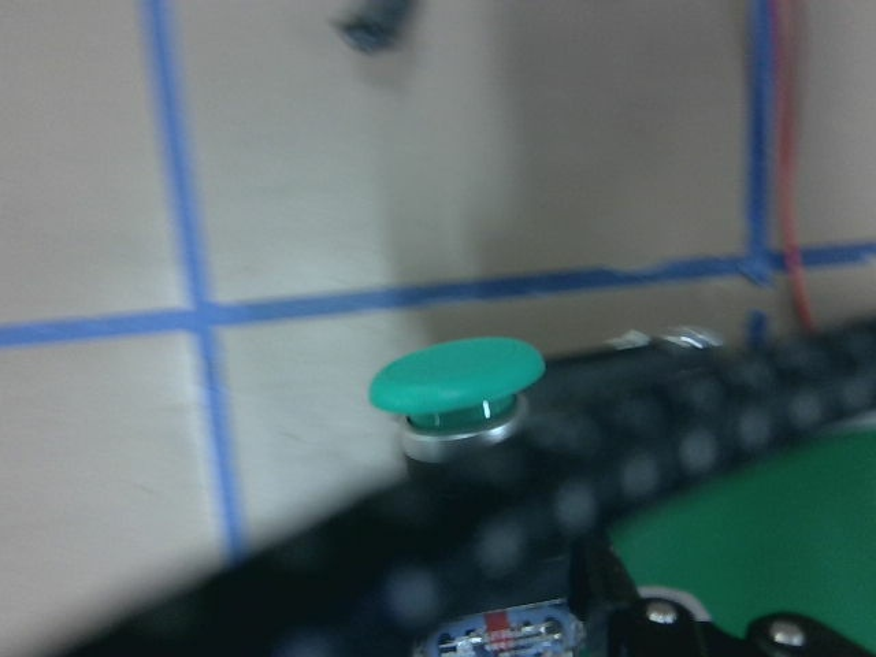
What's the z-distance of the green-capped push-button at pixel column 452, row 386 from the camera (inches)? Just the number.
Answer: 6.6
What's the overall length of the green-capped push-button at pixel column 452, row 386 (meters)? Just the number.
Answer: 0.047
